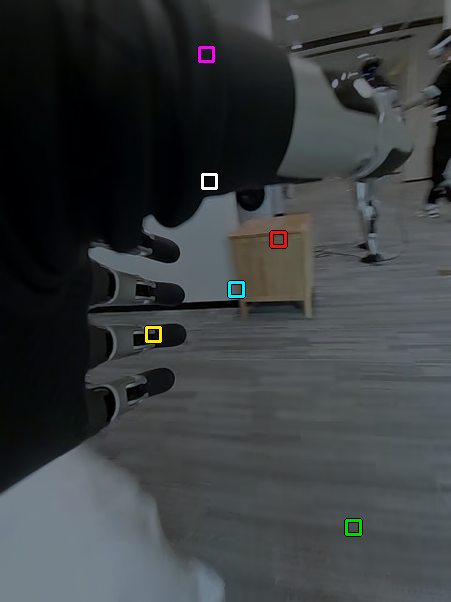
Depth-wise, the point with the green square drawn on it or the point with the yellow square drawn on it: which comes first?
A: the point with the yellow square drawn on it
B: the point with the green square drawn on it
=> A
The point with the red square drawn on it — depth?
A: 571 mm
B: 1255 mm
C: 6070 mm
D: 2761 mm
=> B
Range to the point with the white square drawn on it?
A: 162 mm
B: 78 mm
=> B
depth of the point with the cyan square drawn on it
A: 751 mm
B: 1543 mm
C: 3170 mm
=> B
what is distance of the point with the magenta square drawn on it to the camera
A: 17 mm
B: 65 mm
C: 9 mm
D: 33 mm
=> B
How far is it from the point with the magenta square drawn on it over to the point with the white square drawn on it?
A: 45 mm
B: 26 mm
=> B
